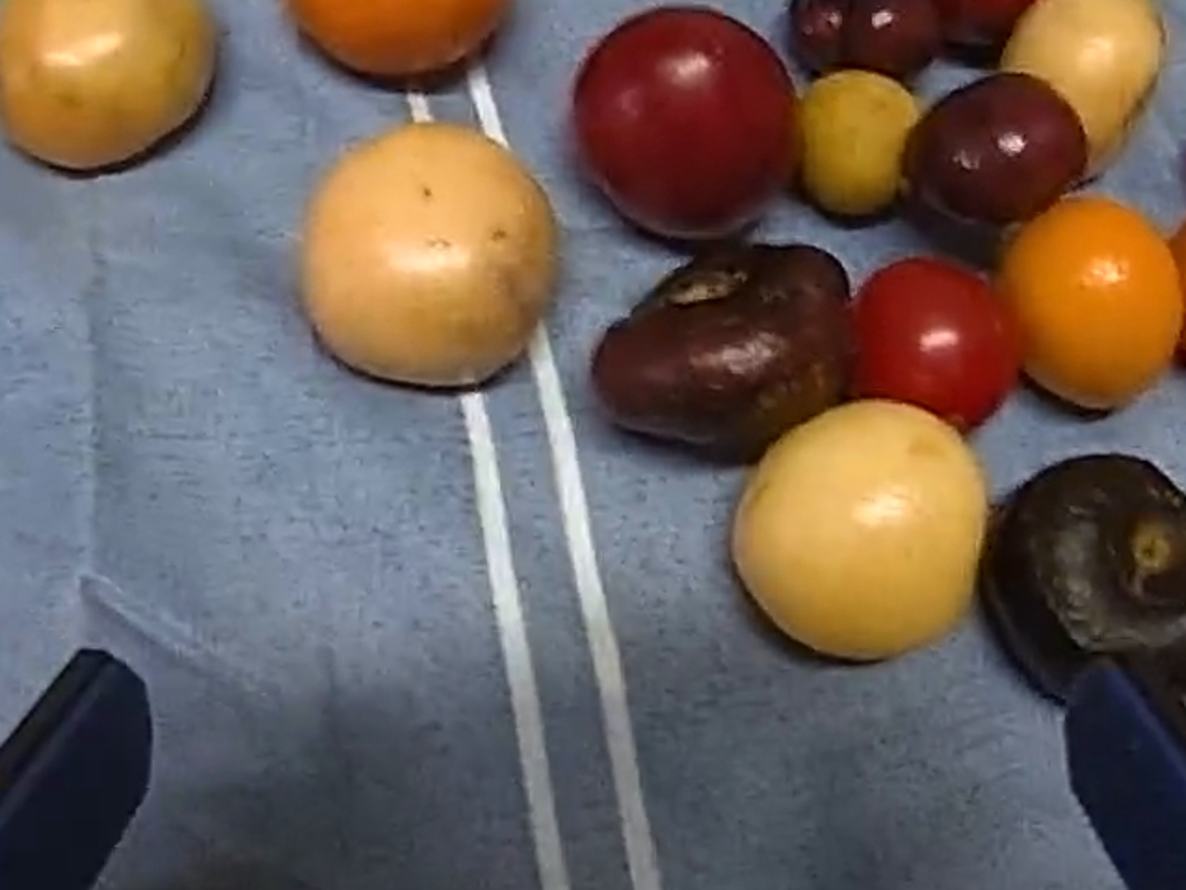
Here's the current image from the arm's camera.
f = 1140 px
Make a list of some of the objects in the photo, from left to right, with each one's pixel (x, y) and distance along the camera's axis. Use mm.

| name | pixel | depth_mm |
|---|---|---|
| pale yellow fruit | [428, 255] | 175 |
| red round fruit | [685, 116] | 187 |
| small yellow fruit | [854, 127] | 203 |
| pale yellow fruit | [859, 536] | 156 |
| small red tomato | [934, 335] | 179 |
| dark purple fruit | [997, 151] | 185 |
| orange fruit | [1093, 294] | 180 |

